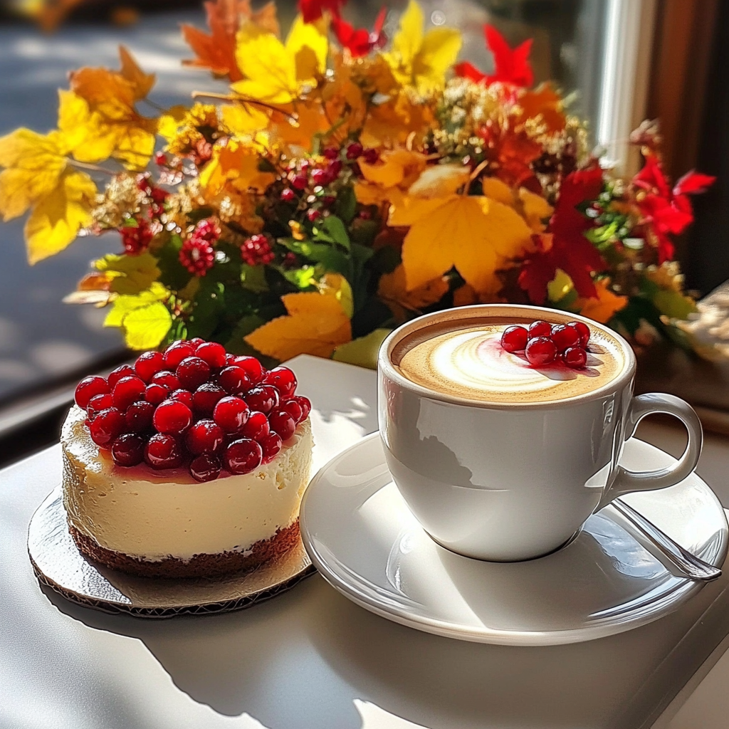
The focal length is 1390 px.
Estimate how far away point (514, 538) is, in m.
0.48
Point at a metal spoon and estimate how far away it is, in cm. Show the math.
Position in the image: (668, 545)
Edge pixels: (611, 502), (715, 579)
Apparent size = √((715 - 611)² + (579 - 502)²) = 129 px
Actual size ≈ 4.5 cm
Depth = focal length × actual size / apparent size = 1390 × 4.5 / 129 = 48.5 cm
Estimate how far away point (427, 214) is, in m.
0.65
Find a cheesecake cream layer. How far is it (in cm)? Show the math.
Position in the image: (179, 499)
Edge pixels: (65, 497), (299, 504)
Apparent size = √((299 - 65)² + (504 - 497)²) = 234 px
Actual size ≈ 8.3 cm
Depth = focal length × actual size / apparent size = 1390 × 8.3 / 234 = 49.3 cm
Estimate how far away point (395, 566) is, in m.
0.49
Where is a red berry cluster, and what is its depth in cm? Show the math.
Position in the image: (193, 408)
Edge pixels: (77, 404), (307, 411)
Apparent size = √((307 - 77)² + (411 - 404)²) = 230 px
Actual size ≈ 8.2 cm
Depth = focal length × actual size / apparent size = 1390 × 8.2 / 230 = 49.6 cm
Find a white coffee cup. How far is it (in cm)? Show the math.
Position in the image: (515, 450)
Edge pixels: (384, 448), (699, 455)
Apparent size = √((699 - 384)² + (455 - 448)²) = 315 px
Actual size ≈ 10.8 cm
Depth = focal length × actual size / apparent size = 1390 × 10.8 / 315 = 47.7 cm
